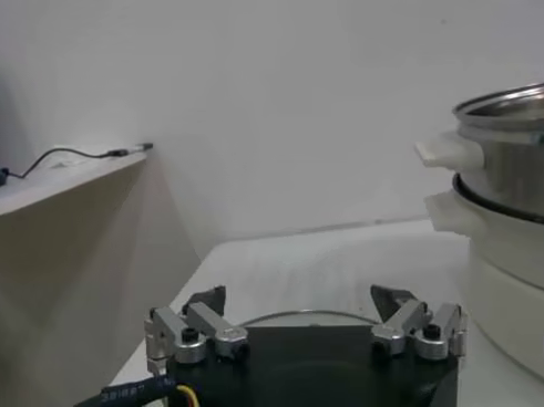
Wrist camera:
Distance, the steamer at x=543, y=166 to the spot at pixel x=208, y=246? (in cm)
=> 63.3
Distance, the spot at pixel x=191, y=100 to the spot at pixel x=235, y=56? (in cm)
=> 11.6
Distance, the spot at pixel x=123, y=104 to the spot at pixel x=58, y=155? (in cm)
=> 17.3
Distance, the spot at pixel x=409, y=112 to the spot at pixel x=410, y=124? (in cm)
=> 2.1
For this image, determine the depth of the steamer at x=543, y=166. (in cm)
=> 23.6
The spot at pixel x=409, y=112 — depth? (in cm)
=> 62.0
